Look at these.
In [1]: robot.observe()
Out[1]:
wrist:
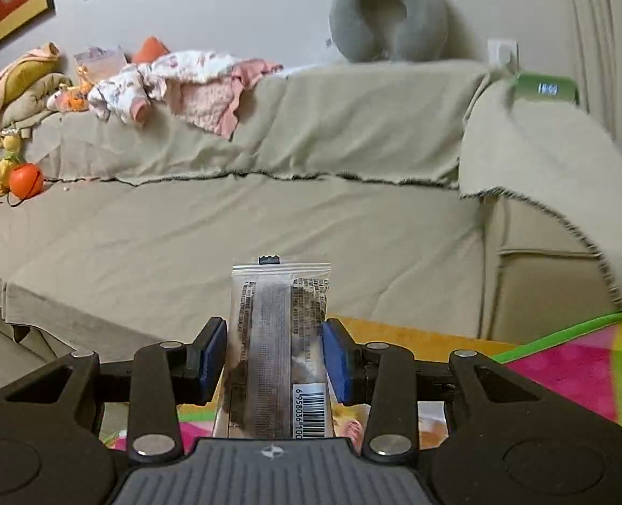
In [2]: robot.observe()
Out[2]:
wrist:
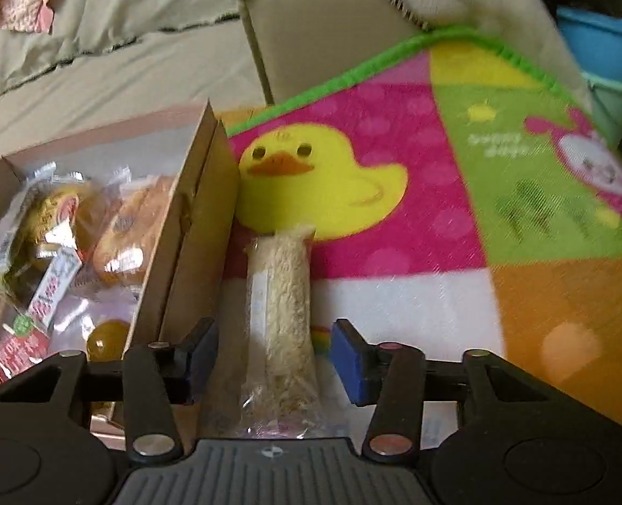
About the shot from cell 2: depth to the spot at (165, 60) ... 0.646 m
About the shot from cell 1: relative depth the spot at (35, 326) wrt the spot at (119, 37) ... -0.398 m
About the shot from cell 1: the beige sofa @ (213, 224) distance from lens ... 0.850 m
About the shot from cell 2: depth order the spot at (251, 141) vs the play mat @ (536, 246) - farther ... the spot at (251, 141)
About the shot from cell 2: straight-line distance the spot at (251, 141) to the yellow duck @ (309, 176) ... 0.066 m
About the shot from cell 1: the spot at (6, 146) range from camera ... 1.358 m
